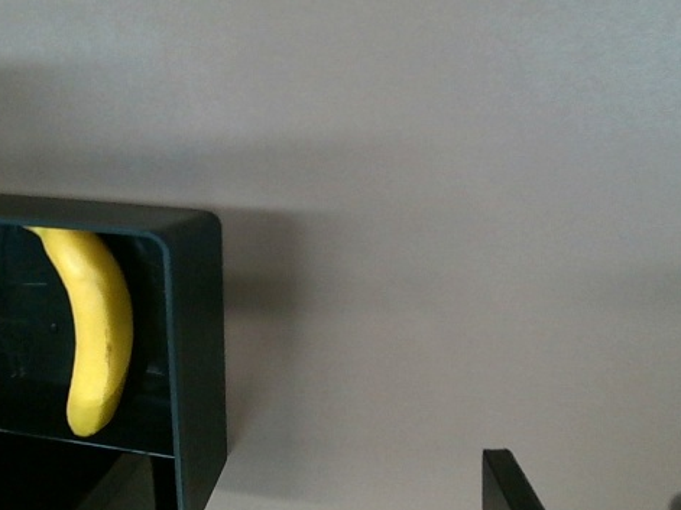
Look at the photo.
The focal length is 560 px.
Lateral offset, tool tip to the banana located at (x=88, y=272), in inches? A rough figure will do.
7 in to the left
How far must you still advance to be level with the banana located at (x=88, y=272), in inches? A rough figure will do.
~9 in
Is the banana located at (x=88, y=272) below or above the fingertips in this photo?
above
